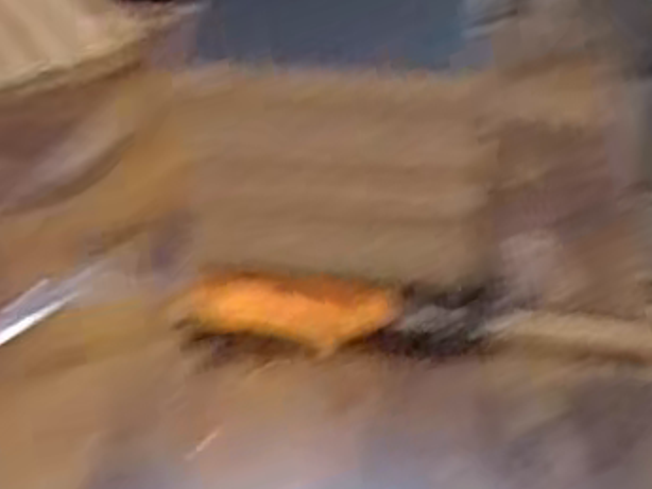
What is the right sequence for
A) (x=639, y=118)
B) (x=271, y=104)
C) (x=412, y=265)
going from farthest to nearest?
(x=639, y=118), (x=412, y=265), (x=271, y=104)

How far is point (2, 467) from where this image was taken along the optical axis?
2.332 feet

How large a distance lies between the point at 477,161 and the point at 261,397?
7.57 inches

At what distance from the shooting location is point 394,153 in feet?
2.41

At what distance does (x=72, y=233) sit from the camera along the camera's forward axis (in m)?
0.88

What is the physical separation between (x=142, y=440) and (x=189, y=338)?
0.08m

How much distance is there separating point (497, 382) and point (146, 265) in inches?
9.71

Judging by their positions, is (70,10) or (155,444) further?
(70,10)

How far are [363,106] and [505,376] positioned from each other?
18.7 centimetres

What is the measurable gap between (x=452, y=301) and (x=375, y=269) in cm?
5.4

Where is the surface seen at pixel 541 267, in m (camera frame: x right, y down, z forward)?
(0.144, 0.015, 0.818)

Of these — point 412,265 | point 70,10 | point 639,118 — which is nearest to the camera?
point 412,265

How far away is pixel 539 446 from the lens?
2.349 ft

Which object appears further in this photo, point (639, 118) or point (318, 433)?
point (639, 118)

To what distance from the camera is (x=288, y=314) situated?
770 millimetres

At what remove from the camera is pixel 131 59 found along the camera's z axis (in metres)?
1.01

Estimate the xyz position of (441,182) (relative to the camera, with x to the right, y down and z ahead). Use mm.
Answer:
(70, -38, 742)

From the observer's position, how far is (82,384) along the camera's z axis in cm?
76.9

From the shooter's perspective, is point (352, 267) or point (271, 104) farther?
point (352, 267)

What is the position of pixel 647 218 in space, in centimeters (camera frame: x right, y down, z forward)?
(57.0, -4.7, 216.8)

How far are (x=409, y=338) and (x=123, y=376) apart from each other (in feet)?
0.59

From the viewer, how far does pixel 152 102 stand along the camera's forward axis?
1.01 meters

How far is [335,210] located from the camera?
0.76 meters
